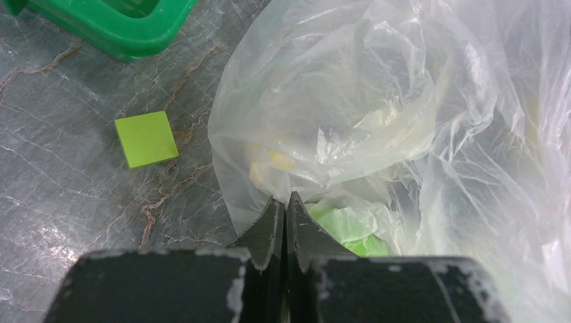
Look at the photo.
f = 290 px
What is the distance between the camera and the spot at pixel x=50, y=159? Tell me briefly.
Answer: Somewhere near 146 mm.
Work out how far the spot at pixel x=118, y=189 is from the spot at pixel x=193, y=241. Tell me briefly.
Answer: roughly 52 mm
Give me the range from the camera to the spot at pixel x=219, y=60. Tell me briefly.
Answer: 193 mm.
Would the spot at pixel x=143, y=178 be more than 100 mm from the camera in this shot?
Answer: yes
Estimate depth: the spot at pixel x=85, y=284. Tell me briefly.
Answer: Roughly 31 mm from the viewpoint.
